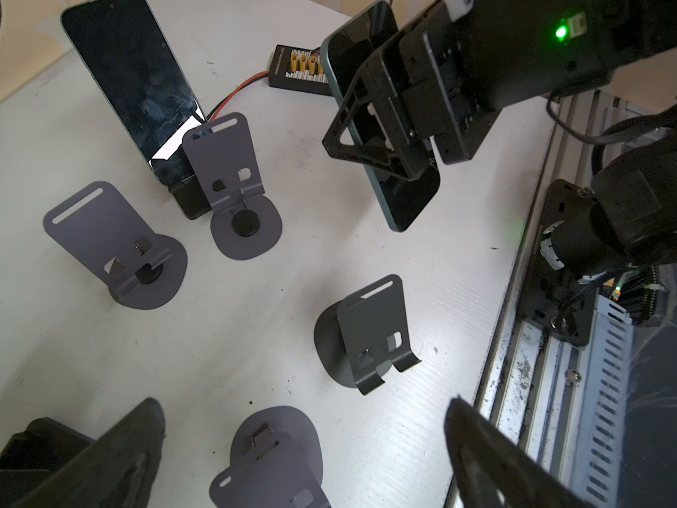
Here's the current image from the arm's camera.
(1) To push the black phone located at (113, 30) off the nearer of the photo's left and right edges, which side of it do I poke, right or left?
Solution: right
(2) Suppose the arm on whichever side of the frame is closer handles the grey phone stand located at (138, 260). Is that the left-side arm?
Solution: yes
